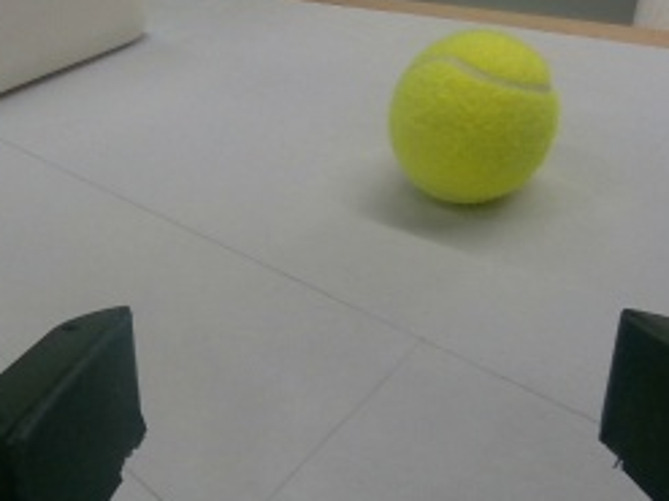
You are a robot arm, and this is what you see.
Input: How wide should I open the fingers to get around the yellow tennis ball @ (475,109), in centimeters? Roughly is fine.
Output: 6 centimeters
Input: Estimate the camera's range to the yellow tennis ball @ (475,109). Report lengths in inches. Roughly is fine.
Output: 8 inches
